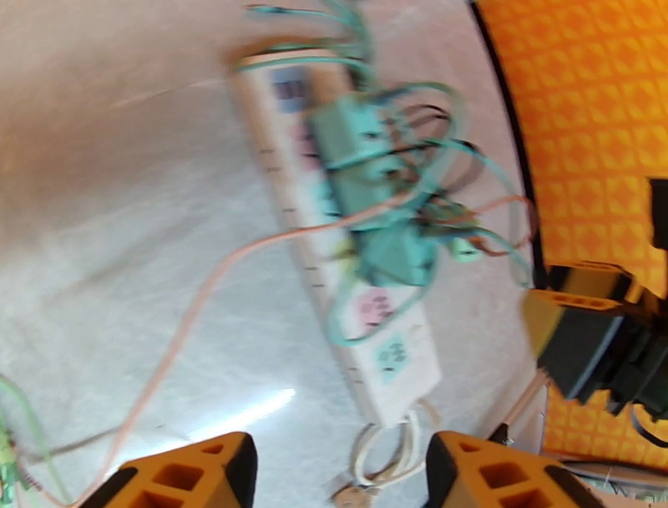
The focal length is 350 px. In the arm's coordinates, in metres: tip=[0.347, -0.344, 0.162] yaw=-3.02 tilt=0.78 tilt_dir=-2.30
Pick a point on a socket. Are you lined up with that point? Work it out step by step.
Socket: pixel (392, 361)
Where the gripper would land if it went straight down: (198, 346)
Offset right in the image ≈ 0.141 m
Offset up in the image ≈ -0.022 m
Image right, in the arm's axes = (cos(yaw), sin(yaw)) = (cos(-3.02), sin(-3.02)) = (-0.993, -0.121)
Image up, in the arm's axes = (-sin(yaw), cos(yaw)) = (0.121, -0.993)
Move = offset right * image right + offset up * image up = 0.141 * (-0.993, -0.121) + (-0.022) * (0.121, -0.993) = (-0.143, 0.005) m
New position = tip + move = (0.347, -0.344) + (-0.143, 0.005) = (0.204, -0.339) m
Distance to move = sqrt((-0.143)^2 + 0.005^2) = 0.143 m
Lined up (within 0.02 m)? 0.143 >= 0.02, so no
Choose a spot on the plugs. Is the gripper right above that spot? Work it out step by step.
Plugs: pixel (361, 160)
Where the gripper would land if it went straight down: (198, 346)
Offset right in the image ≈ 0.073 m
Offset up in the image ≈ 0.112 m
Image right, in the arm's axes = (cos(yaw), sin(yaw)) = (cos(-3.02), sin(-3.02)) = (-0.993, -0.121)
Image up, in the arm's axes = (-sin(yaw), cos(yaw)) = (0.121, -0.993)
Move = offset right * image right + offset up * image up = 0.073 * (-0.993, -0.121) + 0.112 * (0.121, -0.993) = (-0.059, -0.120) m
New position = tip + move = (0.347, -0.344) + (-0.059, -0.120) = (0.288, -0.464) m
Distance to move = sqrt((-0.059)^2 + (-0.120)^2) = 0.134 m
Lined up (within 0.02 m)? 0.134 >= 0.02, so no
